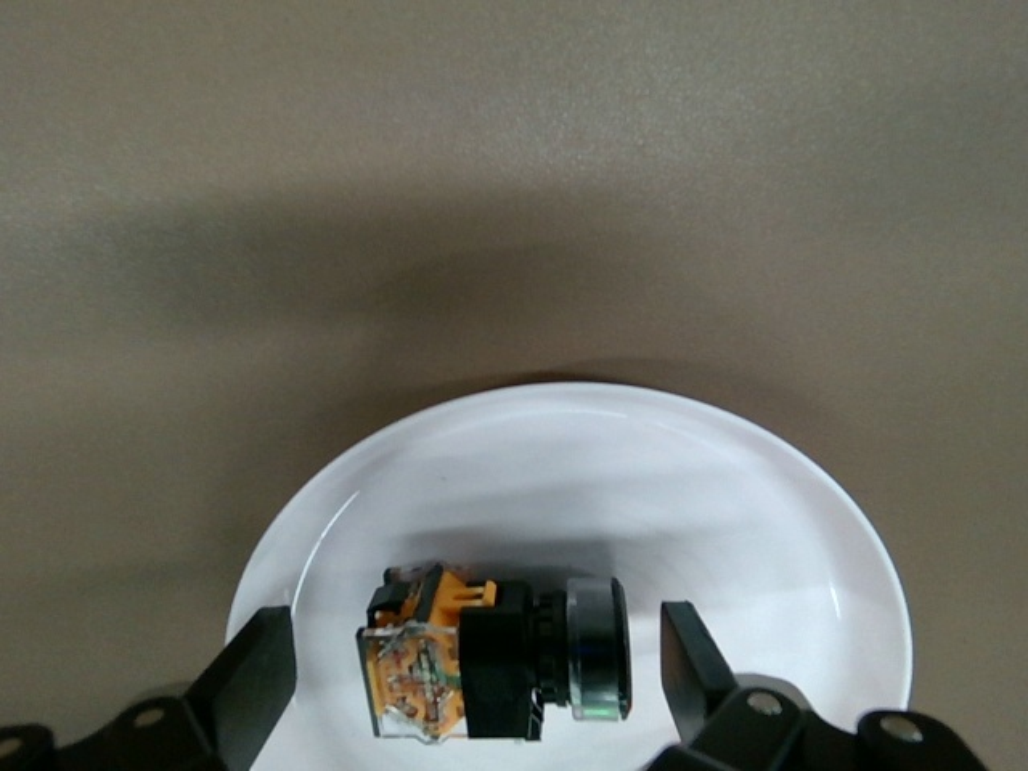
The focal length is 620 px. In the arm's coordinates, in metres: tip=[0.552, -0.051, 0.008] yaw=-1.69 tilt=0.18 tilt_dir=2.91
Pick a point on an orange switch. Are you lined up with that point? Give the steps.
Orange switch: at (490, 656)
Going straight down, the gripper lands at: (476, 614)
Offset right in the picture ≈ 0.004 m
Offset up in the picture ≈ -0.003 m
Picture right, in the arm's axes = (cos(yaw), sin(yaw)) = (cos(-1.69), sin(-1.69)) = (-0.119, -0.993)
Picture up, in the arm's axes = (-sin(yaw), cos(yaw)) = (0.993, -0.119)
Move = offset right × picture right + offset up × picture up = 0.004 × (-0.119, -0.993) + (-0.003) × (0.993, -0.119) = (-0.003, -0.004) m
Target = tip + move = (0.552, -0.051) + (-0.003, -0.004) = (0.549, -0.055) m
Distance to move = √((-0.003)² + (-0.004)²) = 0.005 m
Lined up (within 0.02 m)? 0.005 < 0.02, so yes
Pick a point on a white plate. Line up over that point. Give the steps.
White plate: at (643, 466)
Going straight down, the gripper lands at: (476, 614)
Offset right in the picture ≈ 0.045 m
Offset up in the picture ≈ 0.037 m
Picture right, in the arm's axes = (cos(yaw), sin(yaw)) = (cos(-1.69), sin(-1.69)) = (-0.119, -0.993)
Picture up, in the arm's axes = (-sin(yaw), cos(yaw)) = (0.993, -0.119)
Move = offset right × picture right + offset up × picture up = 0.045 × (-0.119, -0.993) + 0.037 × (0.993, -0.119) = (0.031, -0.049) m
Target = tip + move = (0.552, -0.051) + (0.031, -0.049) = (0.583, -0.100) m
Distance to move = √(0.031² + (-0.049)²) = 0.058 m
Lined up before moving (within 0.02 m)? 0.058 ≥ 0.02, so no
